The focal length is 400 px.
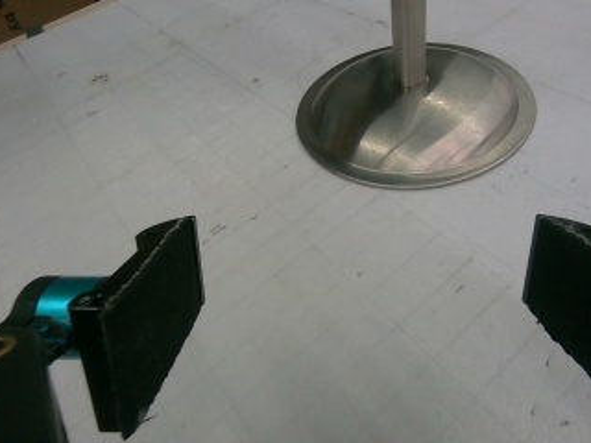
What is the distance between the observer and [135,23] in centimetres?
43.8

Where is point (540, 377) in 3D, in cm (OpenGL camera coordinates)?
(9.0, -5.7, -14.1)

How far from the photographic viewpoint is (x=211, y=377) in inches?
6.71

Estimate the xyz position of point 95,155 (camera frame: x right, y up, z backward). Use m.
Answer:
(-0.142, 0.047, -0.294)

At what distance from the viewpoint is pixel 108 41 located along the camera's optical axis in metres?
0.419

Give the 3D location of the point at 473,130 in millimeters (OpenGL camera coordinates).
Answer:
(101, 52, -221)

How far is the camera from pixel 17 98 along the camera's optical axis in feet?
1.238

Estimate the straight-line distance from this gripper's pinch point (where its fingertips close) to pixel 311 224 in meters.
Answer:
0.099

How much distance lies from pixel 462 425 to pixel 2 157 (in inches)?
14.02

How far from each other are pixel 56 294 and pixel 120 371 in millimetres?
20

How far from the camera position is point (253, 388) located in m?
0.163

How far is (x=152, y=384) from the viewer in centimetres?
7.7

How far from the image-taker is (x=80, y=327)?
0.215 ft

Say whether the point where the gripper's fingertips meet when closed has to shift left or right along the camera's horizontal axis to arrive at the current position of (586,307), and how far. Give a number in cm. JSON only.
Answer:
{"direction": "right", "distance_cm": 4.1}

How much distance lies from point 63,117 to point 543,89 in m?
0.358

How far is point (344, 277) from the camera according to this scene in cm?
18.6

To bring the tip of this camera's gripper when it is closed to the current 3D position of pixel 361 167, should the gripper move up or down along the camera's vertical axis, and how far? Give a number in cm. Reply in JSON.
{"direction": "up", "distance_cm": 3.7}

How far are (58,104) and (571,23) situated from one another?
412 millimetres

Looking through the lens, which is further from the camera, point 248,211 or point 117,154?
point 117,154

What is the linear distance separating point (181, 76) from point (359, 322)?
0.268 m

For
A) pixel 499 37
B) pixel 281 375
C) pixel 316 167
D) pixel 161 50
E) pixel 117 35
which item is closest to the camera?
pixel 281 375

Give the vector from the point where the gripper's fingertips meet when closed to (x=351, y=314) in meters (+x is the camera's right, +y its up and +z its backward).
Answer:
(0.009, -0.034, -0.062)

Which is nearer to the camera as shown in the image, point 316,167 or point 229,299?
point 229,299

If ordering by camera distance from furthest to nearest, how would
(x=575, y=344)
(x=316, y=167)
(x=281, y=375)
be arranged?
(x=316, y=167) > (x=281, y=375) > (x=575, y=344)

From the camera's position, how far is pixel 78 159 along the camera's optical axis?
0.295m

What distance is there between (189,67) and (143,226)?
0.175 m

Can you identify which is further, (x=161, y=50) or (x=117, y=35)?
(x=117, y=35)
